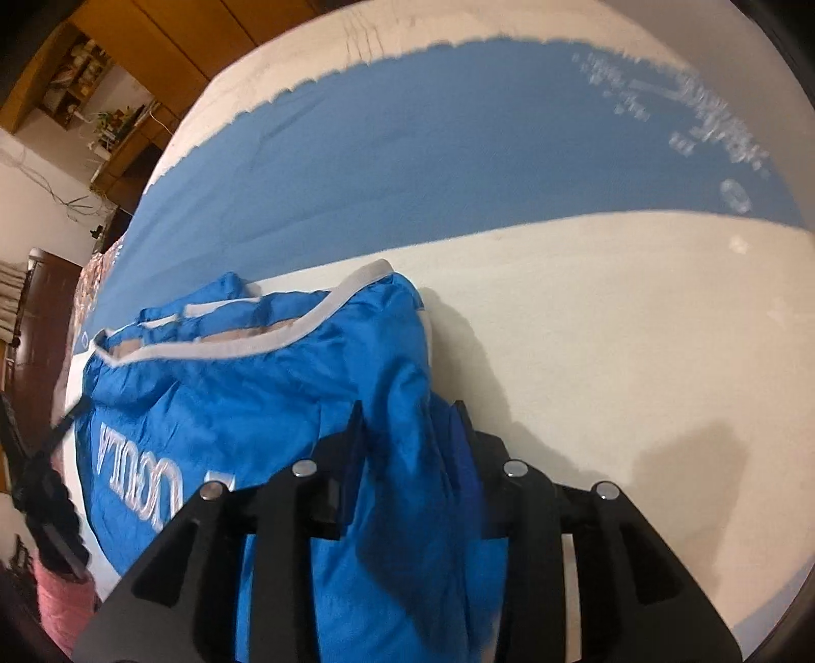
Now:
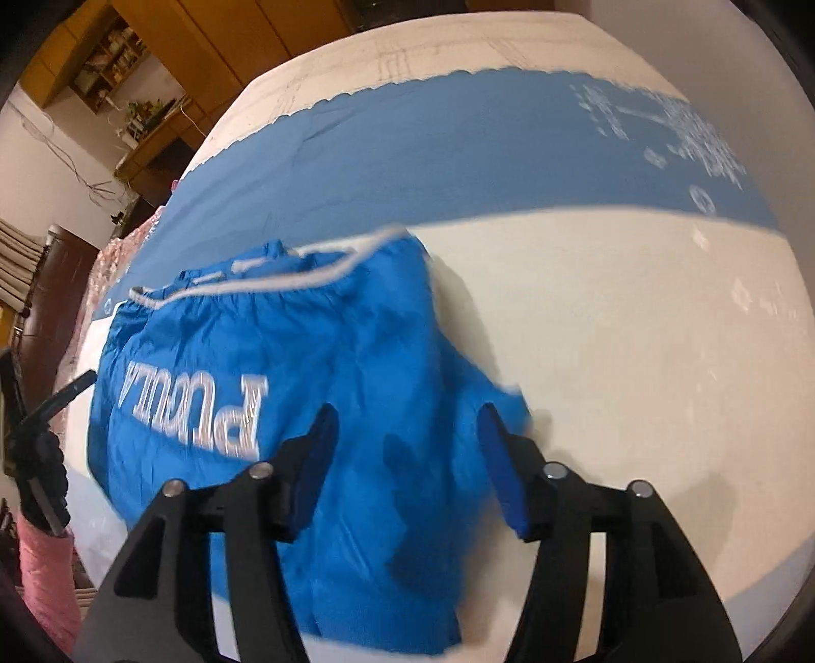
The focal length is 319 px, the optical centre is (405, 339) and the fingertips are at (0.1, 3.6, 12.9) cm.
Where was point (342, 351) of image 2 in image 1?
[312, 433]
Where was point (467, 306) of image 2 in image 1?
[466, 344]
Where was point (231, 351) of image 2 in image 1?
[192, 432]
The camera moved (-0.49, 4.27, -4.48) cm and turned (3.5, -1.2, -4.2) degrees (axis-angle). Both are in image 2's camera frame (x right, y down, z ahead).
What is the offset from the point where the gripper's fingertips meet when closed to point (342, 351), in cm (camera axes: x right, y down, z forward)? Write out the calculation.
Same point in image 1: (312, 433)
Lens distortion: small
Without the rotation = (312, 433) rotated by (-3.5, 1.2, 4.2) degrees = (310, 447)
Shift in y = 447 - 351 = 96 px
Pixels from centre = 447 - 339 = 108 px
Depth = (focal length × move down - pixels from centre × move ahead) / shift = (319 × 4.27 - 108 × (-4.48)) / 96 = (1362.13 - (-483.84)) / 96 = 1845.97 / 96 = 19.2 cm
Right of the camera = (x - centre x) × depth / focal length = (342 - 405) × 19.2 / 319 = -3.8 cm
Down from the camera = (y - centre y) × depth / focal length = (351 - 339) × 19.2 / 319 = 0.7 cm
Offset = (right, down, depth) - fingertips = (-3.8, 0.7, 19.2) - (0.1, 3.6, 12.9) = (-3.9, -2.9, 6.3) cm
Between the fingers? no
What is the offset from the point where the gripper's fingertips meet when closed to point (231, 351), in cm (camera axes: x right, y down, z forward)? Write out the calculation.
Same point in image 1: (192, 432)
Lens distortion: too large to triangulate
Estimated depth ≈ 20.9 cm
Right of the camera ≈ -12.8 cm
Down from the camera ≈ 0.9 cm
Offset = (right, down, depth) - fingertips = (-12.8, 0.9, 20.9) - (0.1, 3.6, 12.9) = (-12.9, -2.7, 8.0) cm
Between the fingers? no
